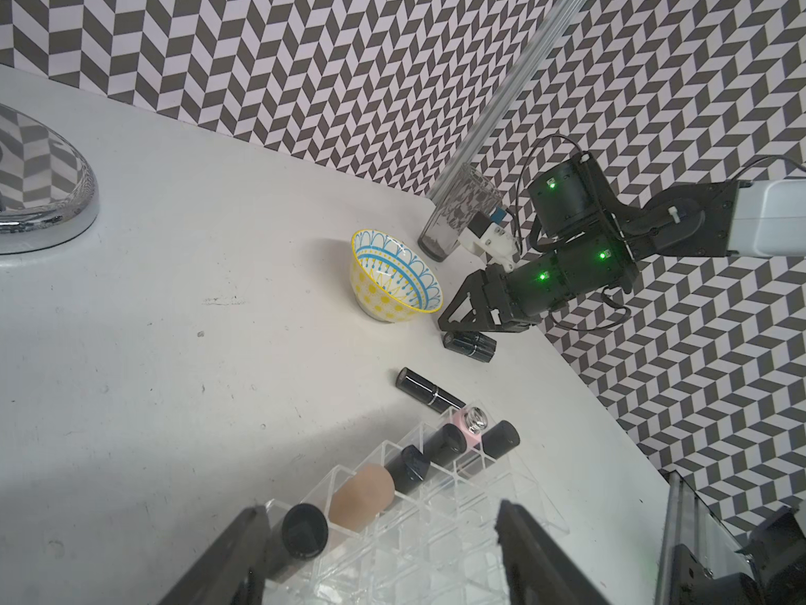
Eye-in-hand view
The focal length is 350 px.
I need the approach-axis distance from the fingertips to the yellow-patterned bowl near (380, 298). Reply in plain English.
The remaining forward travel before the fingers are even with the yellow-patterned bowl near (380, 298) is 269 millimeters.
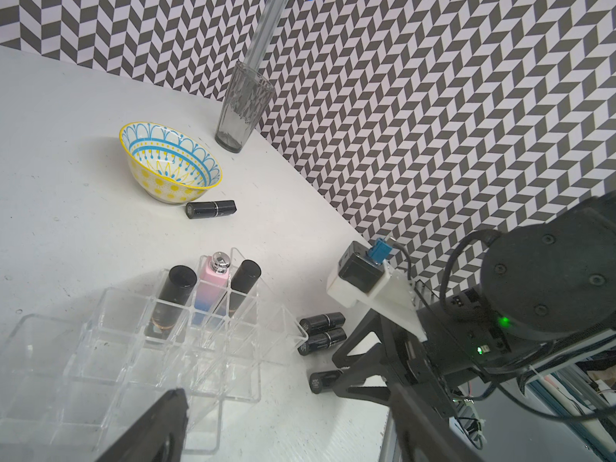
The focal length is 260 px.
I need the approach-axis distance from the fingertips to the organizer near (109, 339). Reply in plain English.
The remaining forward travel before the fingers are even with the organizer near (109, 339) is 92 millimeters.
